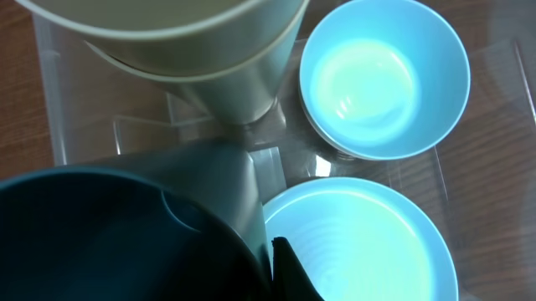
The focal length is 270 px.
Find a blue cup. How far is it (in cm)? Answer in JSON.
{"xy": [386, 72], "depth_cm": 22.9}
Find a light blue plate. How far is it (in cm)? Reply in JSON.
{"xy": [367, 242], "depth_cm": 23.3}
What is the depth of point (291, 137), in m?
0.262
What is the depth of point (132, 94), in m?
0.272
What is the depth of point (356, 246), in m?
0.234
